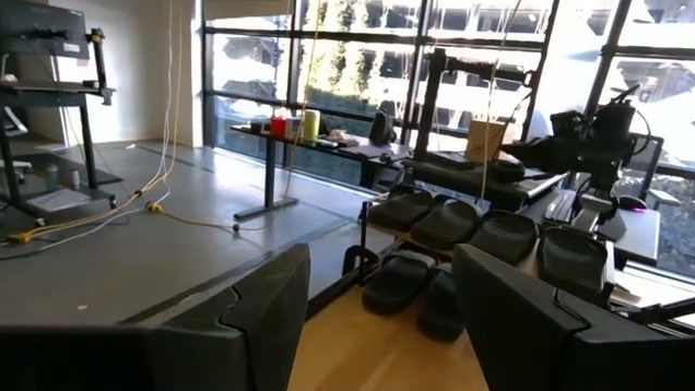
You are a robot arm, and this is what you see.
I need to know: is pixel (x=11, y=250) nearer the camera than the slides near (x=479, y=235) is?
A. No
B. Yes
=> A.
